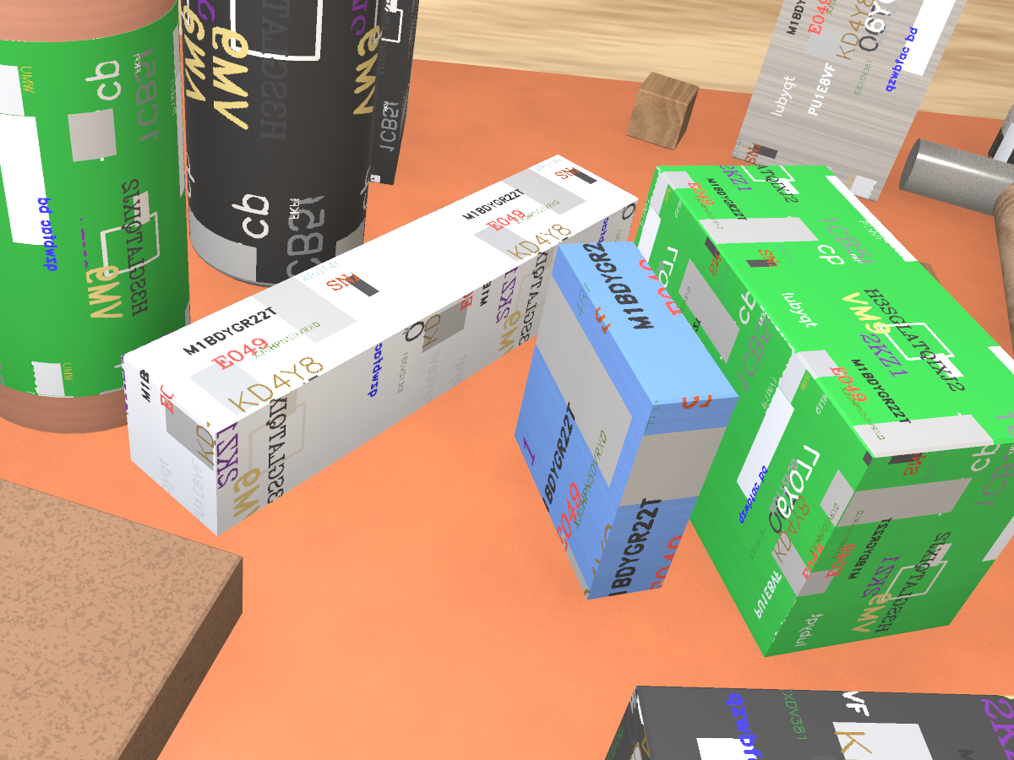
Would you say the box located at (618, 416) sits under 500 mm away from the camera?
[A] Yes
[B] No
A
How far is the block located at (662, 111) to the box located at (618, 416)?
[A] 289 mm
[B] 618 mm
A
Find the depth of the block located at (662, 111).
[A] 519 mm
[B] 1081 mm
A
